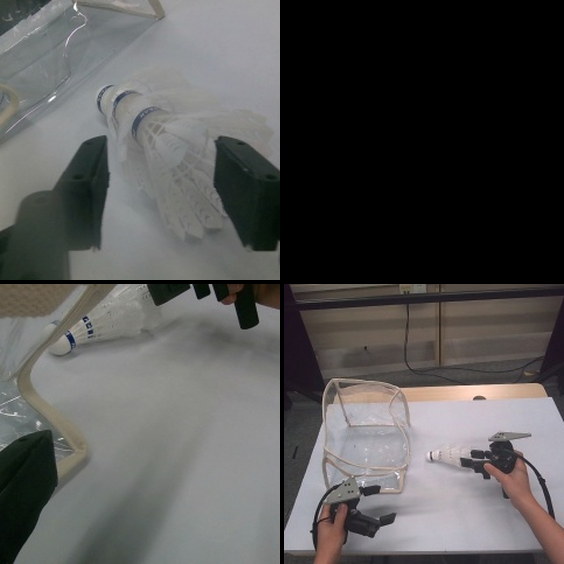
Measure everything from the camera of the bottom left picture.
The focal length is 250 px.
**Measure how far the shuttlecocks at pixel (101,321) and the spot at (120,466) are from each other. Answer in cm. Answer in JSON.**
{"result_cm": 16.9}

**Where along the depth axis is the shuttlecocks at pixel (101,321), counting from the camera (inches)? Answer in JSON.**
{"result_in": 10.6}

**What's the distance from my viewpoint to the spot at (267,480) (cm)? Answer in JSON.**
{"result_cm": 18.9}

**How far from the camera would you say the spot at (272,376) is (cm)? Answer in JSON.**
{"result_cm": 29.9}

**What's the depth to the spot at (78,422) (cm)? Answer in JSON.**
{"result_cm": 19.8}

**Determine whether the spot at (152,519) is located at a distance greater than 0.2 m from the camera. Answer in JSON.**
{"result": false}

